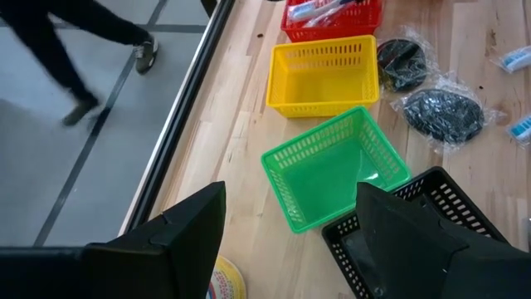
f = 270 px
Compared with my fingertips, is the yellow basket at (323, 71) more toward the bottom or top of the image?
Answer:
Top.
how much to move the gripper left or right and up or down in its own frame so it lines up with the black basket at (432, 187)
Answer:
Right: 18.7 cm; down: 9.2 cm.
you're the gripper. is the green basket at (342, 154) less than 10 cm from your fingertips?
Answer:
No.
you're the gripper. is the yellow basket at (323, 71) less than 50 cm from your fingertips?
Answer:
Yes.
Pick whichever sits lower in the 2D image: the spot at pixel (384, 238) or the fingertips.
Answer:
The spot at pixel (384, 238).
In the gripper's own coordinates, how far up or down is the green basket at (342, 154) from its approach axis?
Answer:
Down: 8.0 cm.
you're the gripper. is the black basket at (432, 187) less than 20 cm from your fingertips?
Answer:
No.
